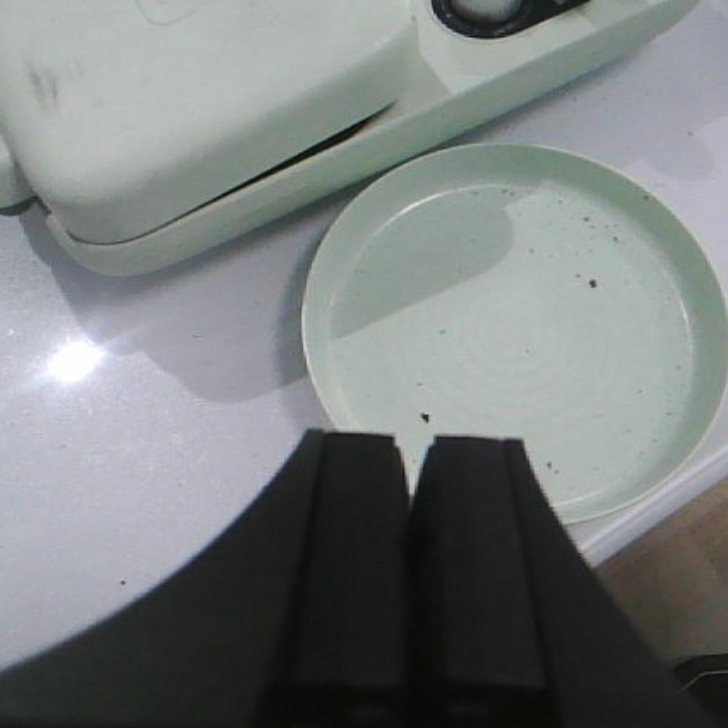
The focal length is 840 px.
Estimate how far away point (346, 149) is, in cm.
35.8
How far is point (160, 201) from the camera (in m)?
0.320
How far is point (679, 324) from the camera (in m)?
0.379
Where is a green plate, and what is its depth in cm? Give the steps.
Pixel: (504, 290)
Edge pixels: (314, 263), (725, 383)
Size in pixels = sqrt((725 - 314)^2 + (383 - 263)^2) = 428 px
True size ≈ 18.4 cm
Depth = focal length * true size / size in pixels = 840 * 18.4 / 428 = 36.1 cm
